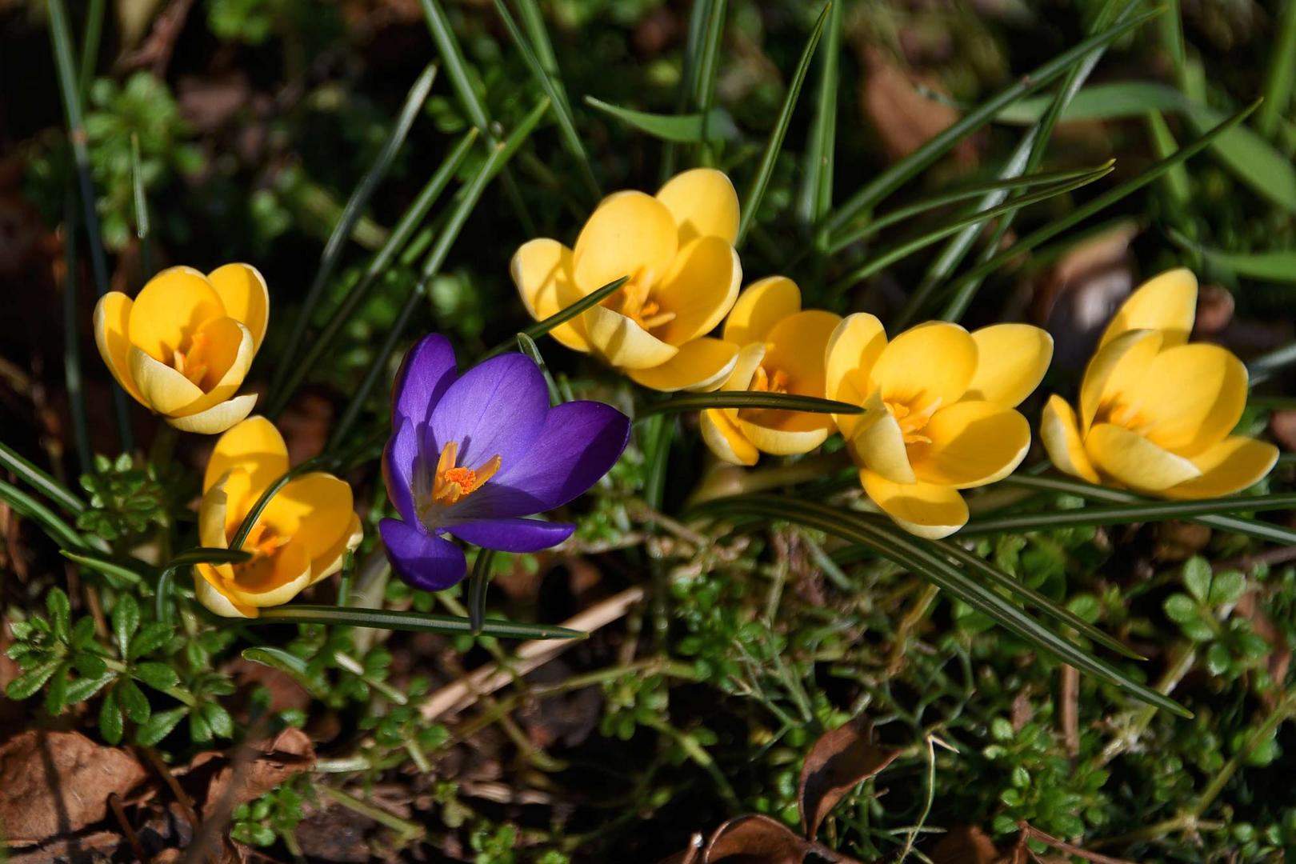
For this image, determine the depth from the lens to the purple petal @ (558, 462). 29.4 centimetres from the camera.
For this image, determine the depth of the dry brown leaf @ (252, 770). 30.2 centimetres from the camera.
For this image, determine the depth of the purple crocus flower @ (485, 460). 30.0 centimetres from the camera.
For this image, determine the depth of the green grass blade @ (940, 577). 29.2 centimetres from the camera.
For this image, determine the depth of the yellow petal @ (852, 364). 30.0 centimetres from the camera.
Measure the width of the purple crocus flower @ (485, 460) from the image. 4.9 centimetres, roughly.
